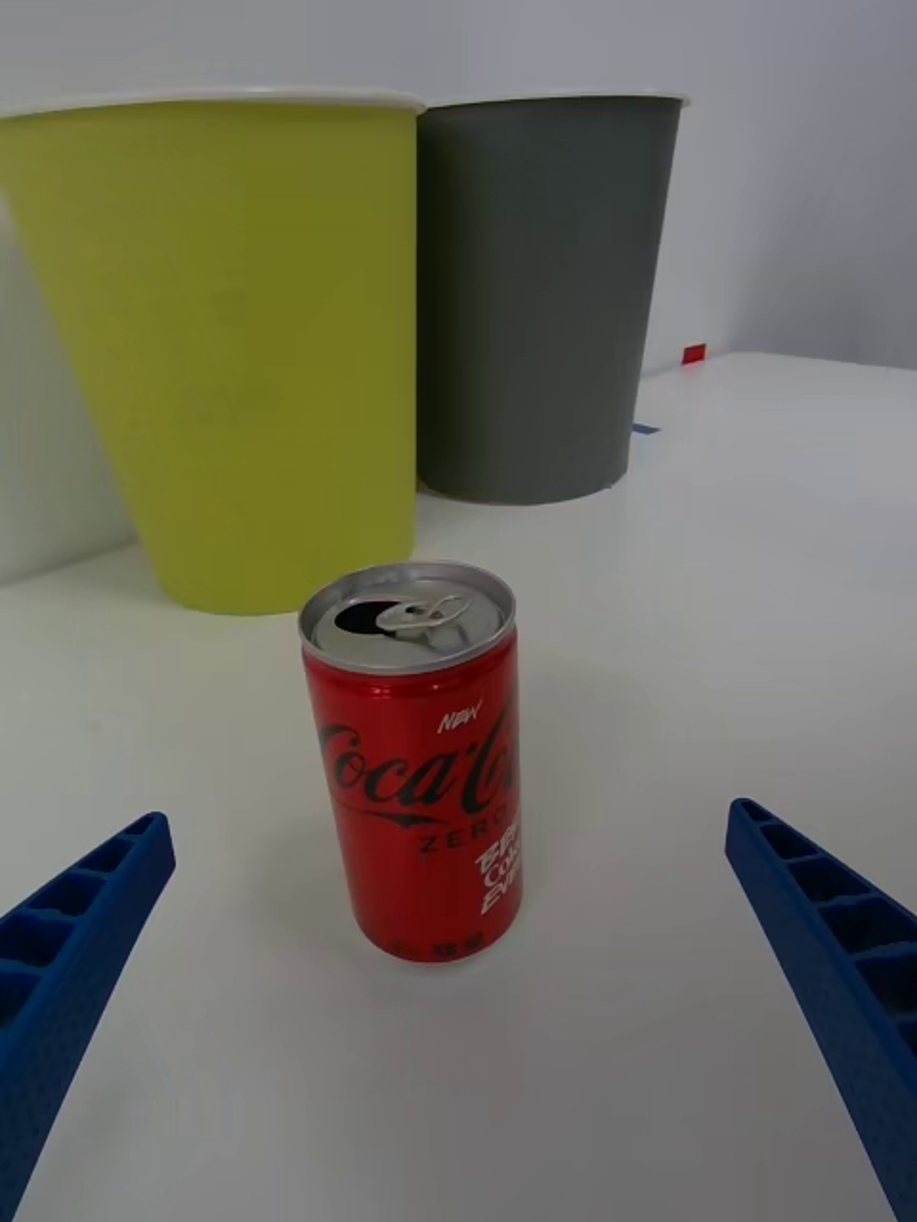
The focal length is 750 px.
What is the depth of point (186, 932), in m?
0.225
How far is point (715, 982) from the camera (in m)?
0.195
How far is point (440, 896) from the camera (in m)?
0.194
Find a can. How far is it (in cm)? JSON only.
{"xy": [415, 758], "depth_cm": 17.0}
